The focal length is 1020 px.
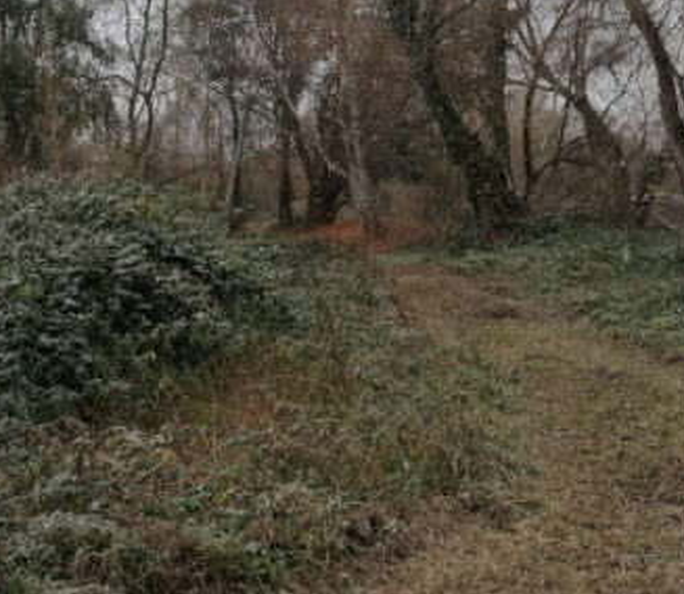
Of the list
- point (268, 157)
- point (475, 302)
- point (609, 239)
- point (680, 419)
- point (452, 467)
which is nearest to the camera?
point (452, 467)

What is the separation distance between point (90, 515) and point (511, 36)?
59.8 ft

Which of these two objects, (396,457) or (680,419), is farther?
(680,419)

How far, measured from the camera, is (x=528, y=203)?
21310mm

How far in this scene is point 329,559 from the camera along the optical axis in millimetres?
4399

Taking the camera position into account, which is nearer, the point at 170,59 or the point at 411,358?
the point at 411,358

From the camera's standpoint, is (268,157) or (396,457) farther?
(268,157)

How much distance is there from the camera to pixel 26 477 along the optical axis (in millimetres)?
4722

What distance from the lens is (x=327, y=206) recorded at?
28.3 metres

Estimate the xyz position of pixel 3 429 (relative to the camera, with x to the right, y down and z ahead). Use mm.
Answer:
(-1716, 657, 5533)

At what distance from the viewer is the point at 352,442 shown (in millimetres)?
5452

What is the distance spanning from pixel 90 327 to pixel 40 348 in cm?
48

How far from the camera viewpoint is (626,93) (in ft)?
71.1

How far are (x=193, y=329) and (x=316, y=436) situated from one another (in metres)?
2.00

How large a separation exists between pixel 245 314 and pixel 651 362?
3.40m

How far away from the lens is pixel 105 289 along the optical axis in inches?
288

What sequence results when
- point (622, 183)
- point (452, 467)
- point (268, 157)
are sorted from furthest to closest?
point (268, 157)
point (622, 183)
point (452, 467)

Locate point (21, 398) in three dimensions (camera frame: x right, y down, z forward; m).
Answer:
(-1.75, 0.54, 5.95)

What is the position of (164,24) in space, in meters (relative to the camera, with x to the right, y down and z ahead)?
(-5.07, -7.81, 28.96)

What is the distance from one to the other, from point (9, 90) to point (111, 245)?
17348 millimetres

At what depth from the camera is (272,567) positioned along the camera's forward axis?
4.21 meters

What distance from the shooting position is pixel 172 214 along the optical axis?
31.2ft

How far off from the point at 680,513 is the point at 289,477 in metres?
1.90
